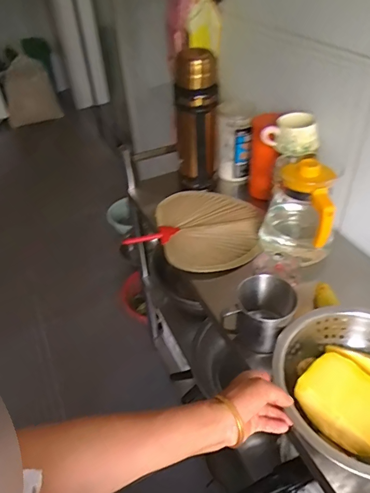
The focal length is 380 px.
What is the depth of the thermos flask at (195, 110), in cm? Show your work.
Edge pixels: (195, 48), (195, 190)
Actual size ≈ 37.2 cm
Apparent size = 190 - 48 = 142 px
Depth = focal length × actual size / apparent size = 380 × 37.2 / 142 = 99.5 cm
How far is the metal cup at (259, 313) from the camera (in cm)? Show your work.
Edge pixels: (280, 278), (241, 344)
Actual size ≈ 13.6 cm
Apparent size = √((280 - 241)² + (344 - 278)²) = 77 px
Depth = focal length × actual size / apparent size = 380 × 13.6 / 77 = 67.1 cm
